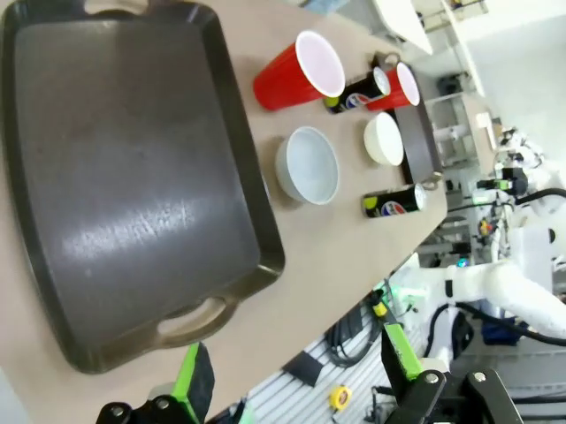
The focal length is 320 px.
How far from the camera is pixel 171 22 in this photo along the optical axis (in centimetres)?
35.2

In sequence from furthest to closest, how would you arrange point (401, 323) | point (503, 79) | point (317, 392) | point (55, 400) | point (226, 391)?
point (503, 79)
point (401, 323)
point (317, 392)
point (226, 391)
point (55, 400)

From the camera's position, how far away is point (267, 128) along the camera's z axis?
0.451 m

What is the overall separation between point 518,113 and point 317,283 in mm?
5335

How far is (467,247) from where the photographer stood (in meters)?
2.909

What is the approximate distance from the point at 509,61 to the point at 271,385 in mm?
4877

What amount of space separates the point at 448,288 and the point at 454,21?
391.6 centimetres

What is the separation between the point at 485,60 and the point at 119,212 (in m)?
4.871

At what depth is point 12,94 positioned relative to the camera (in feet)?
0.718

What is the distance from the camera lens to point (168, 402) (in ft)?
0.286

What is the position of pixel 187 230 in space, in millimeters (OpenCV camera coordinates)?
(-101, 13, 353)

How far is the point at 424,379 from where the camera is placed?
0.281 ft

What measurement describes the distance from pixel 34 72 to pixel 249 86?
0.959 feet

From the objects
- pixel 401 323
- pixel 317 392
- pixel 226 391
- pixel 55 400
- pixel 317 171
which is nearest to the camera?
pixel 55 400

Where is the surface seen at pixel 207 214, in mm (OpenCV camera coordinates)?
(-81, -6, 372)

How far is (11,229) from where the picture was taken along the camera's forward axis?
0.222m

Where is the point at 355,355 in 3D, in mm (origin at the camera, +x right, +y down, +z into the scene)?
(213, 364, 785)

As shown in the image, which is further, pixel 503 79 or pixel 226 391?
pixel 503 79

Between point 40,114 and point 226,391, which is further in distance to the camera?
point 226,391

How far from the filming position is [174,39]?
35.6 centimetres

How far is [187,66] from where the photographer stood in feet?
1.202
